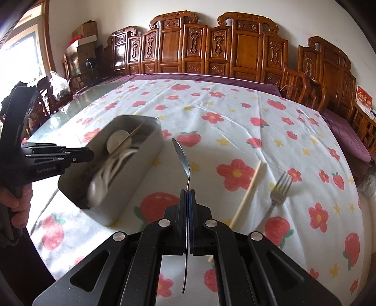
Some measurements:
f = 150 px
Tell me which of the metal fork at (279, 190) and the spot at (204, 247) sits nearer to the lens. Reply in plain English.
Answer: Of the metal fork at (279, 190) and the spot at (204, 247), the lower depth value goes to the spot at (204, 247).
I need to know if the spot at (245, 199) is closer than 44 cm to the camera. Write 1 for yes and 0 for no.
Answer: 1
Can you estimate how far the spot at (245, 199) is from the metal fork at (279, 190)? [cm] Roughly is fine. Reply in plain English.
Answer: The distance separating the metal fork at (279, 190) and the spot at (245, 199) is roughly 7 cm.
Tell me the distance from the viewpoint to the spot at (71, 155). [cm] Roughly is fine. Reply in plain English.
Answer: The camera sees the spot at (71, 155) at a depth of 16 cm.
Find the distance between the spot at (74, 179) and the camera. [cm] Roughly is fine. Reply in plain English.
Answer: In this image, the depth of the spot at (74, 179) is roughly 21 cm.
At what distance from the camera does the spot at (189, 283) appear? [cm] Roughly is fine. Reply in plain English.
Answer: The camera sees the spot at (189, 283) at a depth of 12 cm.
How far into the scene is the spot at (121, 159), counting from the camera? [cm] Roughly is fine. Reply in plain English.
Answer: The depth of the spot at (121, 159) is 24 cm.
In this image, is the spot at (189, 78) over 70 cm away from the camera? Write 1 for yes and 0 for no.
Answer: 1
